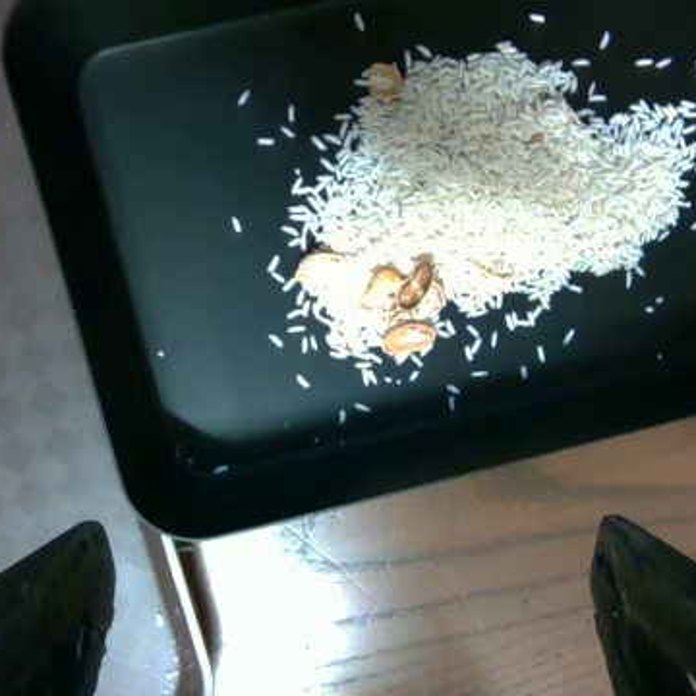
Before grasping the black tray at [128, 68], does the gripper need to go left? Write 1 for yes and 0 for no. 1
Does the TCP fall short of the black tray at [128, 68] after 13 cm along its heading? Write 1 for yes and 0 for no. 1
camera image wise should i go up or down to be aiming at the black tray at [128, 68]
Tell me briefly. Up from the camera's view.
